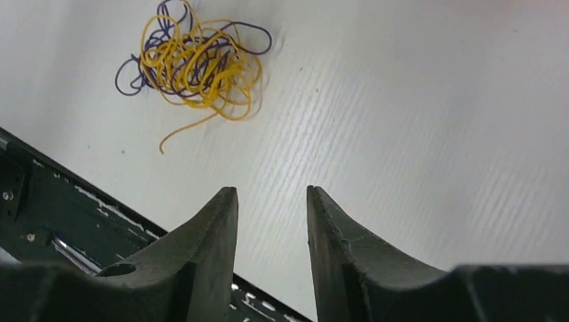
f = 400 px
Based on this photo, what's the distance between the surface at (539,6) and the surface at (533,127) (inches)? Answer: 3
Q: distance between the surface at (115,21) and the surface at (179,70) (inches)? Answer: 5
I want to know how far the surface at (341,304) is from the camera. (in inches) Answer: 3
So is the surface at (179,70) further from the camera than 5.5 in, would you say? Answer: yep
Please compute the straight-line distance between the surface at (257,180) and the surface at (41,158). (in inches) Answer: 10
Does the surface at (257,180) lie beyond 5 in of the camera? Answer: yep
